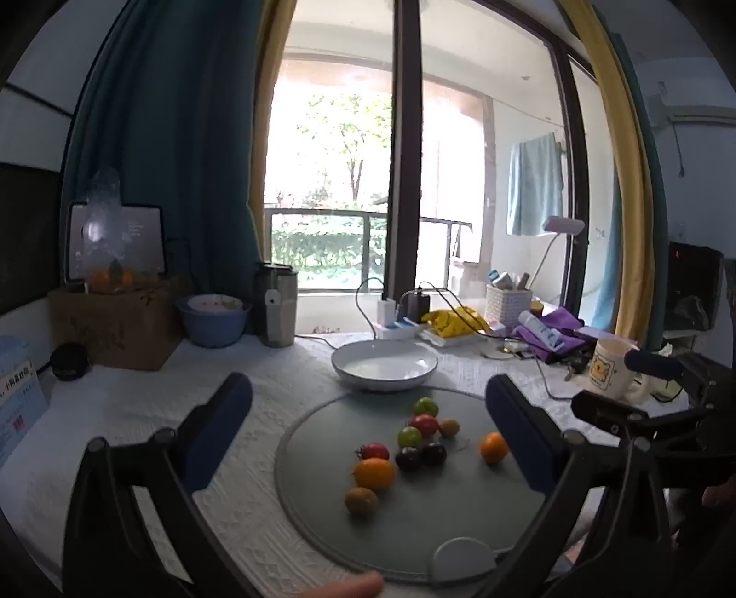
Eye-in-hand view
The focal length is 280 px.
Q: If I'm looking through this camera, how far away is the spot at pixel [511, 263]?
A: About 225.3 cm
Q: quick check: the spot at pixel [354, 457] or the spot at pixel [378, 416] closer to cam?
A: The spot at pixel [354, 457]
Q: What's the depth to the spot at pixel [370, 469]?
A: About 21.6 cm
